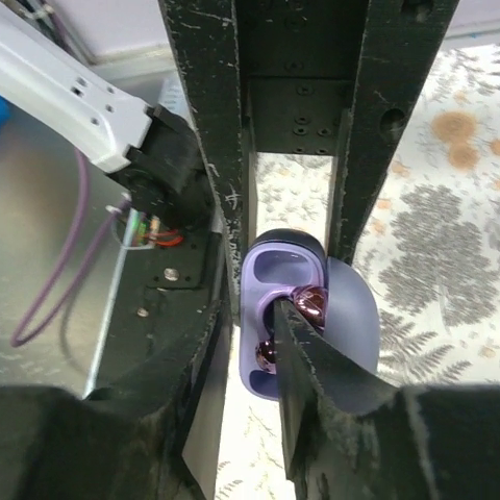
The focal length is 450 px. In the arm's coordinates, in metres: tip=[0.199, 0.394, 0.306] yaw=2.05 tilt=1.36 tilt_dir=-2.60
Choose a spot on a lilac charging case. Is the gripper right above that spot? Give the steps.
Lilac charging case: at (286, 263)
Going straight down, the gripper lands at: (250, 310)
Offset right in the image ≈ 0.014 m
Offset up in the image ≈ 0.012 m
Image right, in the arm's axes = (cos(yaw), sin(yaw)) = (cos(2.05), sin(2.05)) = (-0.461, 0.887)
Image up, in the arm's axes = (-sin(yaw), cos(yaw)) = (-0.887, -0.461)
Move = offset right × image right + offset up × image up = 0.014 × (-0.461, 0.887) + 0.012 × (-0.887, -0.461) = (-0.017, 0.007) m
Goal = tip + move = (0.199, 0.394) + (-0.017, 0.007) = (0.182, 0.401) m
Length of the move = √((-0.017)² + 0.007²) = 0.018 m
Lined up (within 0.02 m)? 0.018 < 0.02, so yes
